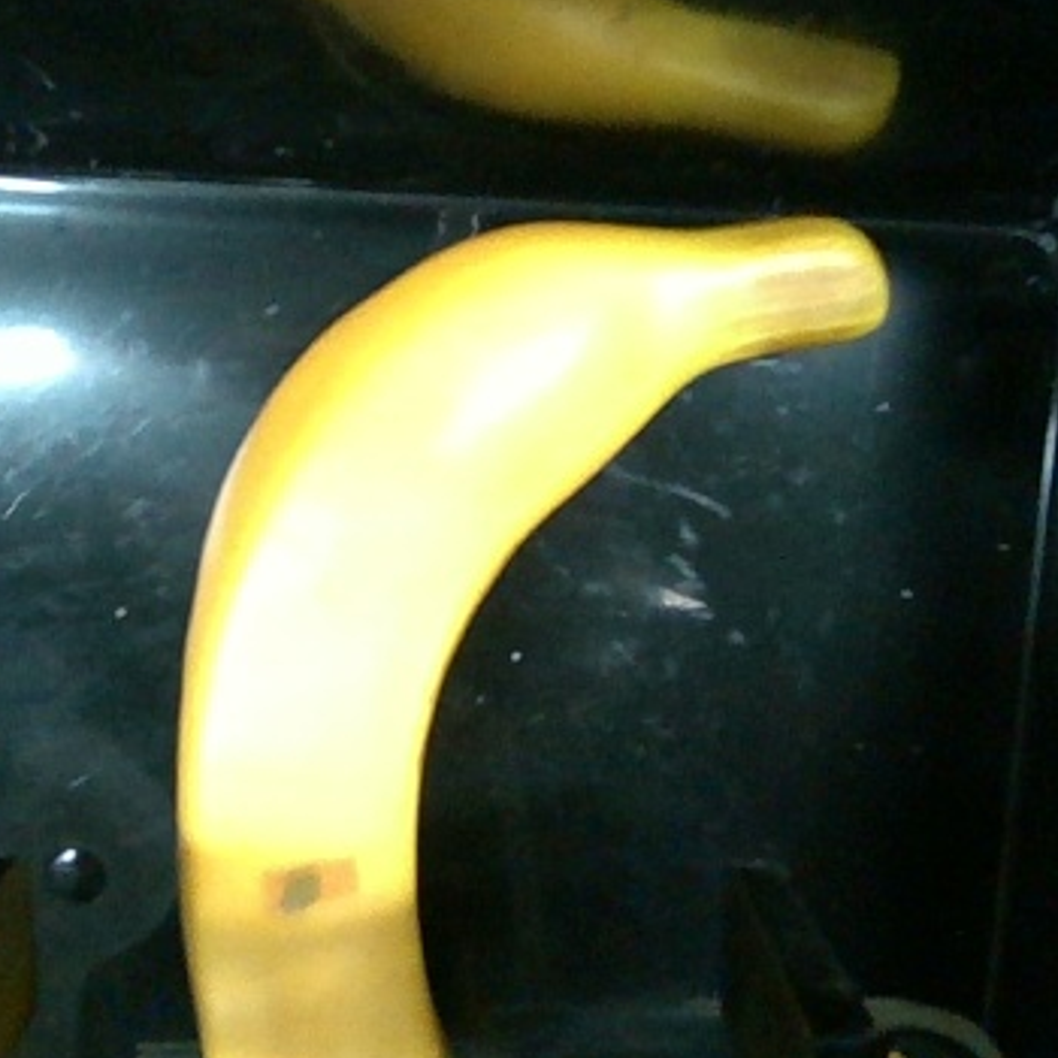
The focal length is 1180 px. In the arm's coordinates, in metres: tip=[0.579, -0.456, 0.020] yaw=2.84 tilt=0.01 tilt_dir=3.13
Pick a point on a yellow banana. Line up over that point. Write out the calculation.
Yellow banana: at (524, 16)
Where the gripper would land: (377, 927)
Offset right in the picture ≈ 0.018 m
Offset up in the picture ≈ 0.109 m
Picture right, in the arm's axes = (cos(yaw), sin(yaw)) = (cos(2.84), sin(2.84)) = (-0.955, 0.297)
Picture up, in the arm's axes = (-sin(yaw), cos(yaw)) = (-0.297, -0.955)
Move = offset right × picture right + offset up × picture up = 0.018 × (-0.955, 0.297) + 0.109 × (-0.297, -0.955) = (-0.050, -0.099) m
Target = tip + move = (0.579, -0.456) + (-0.050, -0.099) = (0.529, -0.555) m
Length of the move = √((-0.050)² + (-0.099)²) = 0.111 m
Lined up to begin with (within 0.02 m)? 0.111 ≥ 0.02, so no
